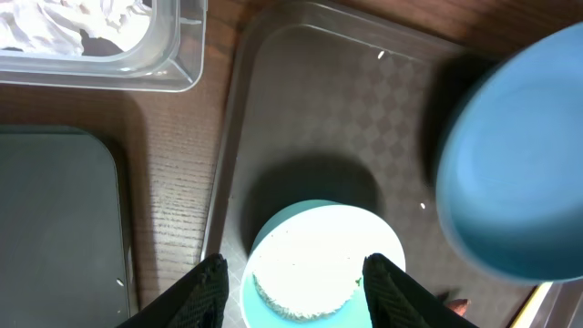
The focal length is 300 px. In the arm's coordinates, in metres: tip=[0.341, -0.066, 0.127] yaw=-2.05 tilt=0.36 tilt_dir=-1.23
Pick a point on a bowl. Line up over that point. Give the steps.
Bowl: pixel (508, 186)
Going straight down, the gripper lands at: (247, 175)
Gap right in the image ≈ 0.240 m
Gap up in the image ≈ -0.020 m
Image right, in the arm's axes = (cos(yaw), sin(yaw)) = (cos(-2.05), sin(-2.05)) = (-0.461, -0.887)
Image up, in the arm's axes = (-sin(yaw), cos(yaw)) = (0.887, -0.461)
Move = gap right × image right + gap up × image up = 0.240 × (-0.461, -0.887) + (-0.020) × (0.887, -0.461) = (-0.128, -0.204) m
Target = tip + move = (0.341, -0.066) + (-0.128, -0.204) = (0.213, -0.270) m
Distance to move = √((-0.128)² + (-0.204)²) = 0.241 m
Already lined up (within 0.02 m)? 0.241 ≥ 0.02, so no
